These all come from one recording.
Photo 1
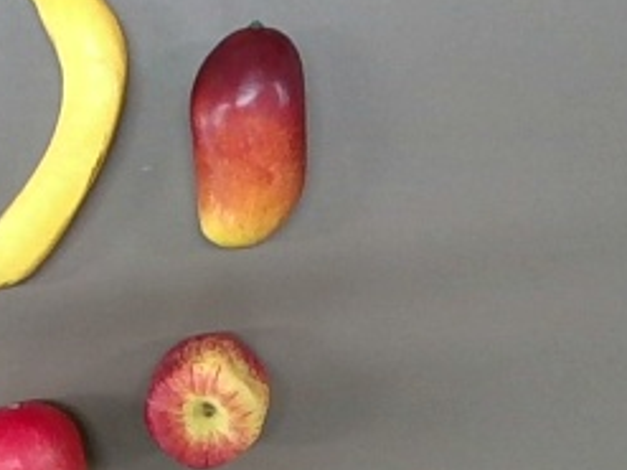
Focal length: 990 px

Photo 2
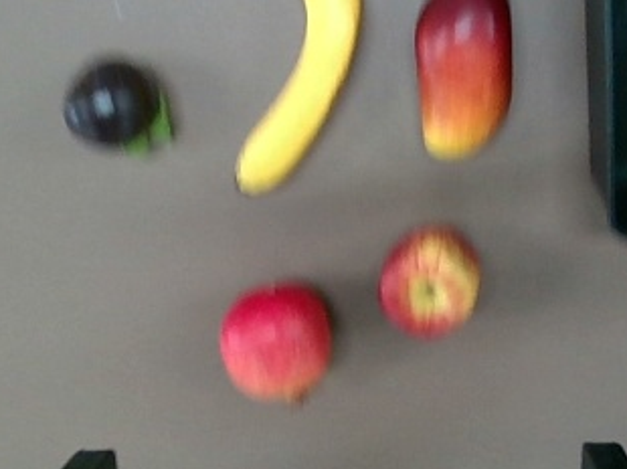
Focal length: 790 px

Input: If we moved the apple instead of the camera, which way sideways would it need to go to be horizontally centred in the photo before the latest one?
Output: Right.
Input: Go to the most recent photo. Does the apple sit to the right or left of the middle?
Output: Right.
